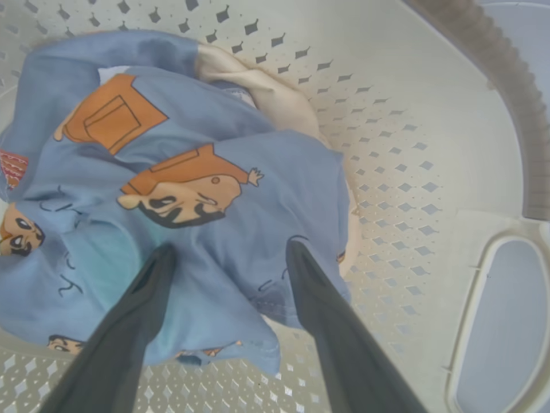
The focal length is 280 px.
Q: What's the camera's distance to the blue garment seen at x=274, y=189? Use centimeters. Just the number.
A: 10.9
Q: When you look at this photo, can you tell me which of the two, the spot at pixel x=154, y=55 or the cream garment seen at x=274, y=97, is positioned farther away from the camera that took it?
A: cream garment seen at x=274, y=97
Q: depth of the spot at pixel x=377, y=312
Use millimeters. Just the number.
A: 188
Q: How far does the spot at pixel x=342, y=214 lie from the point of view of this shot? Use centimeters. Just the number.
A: 13.7
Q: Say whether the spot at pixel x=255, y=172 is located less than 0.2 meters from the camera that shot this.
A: Yes
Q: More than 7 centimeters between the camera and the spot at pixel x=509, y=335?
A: Yes
